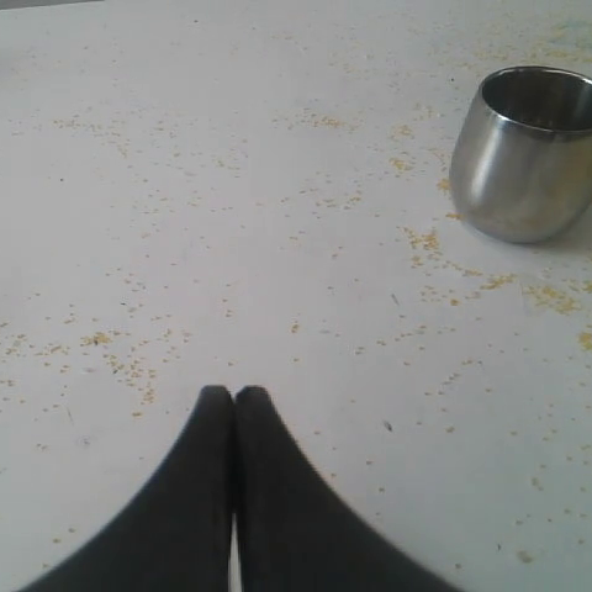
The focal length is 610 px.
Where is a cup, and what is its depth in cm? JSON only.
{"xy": [539, 132], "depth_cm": 28.9}
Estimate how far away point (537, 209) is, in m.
0.314
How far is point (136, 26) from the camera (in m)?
0.600
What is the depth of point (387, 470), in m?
0.245
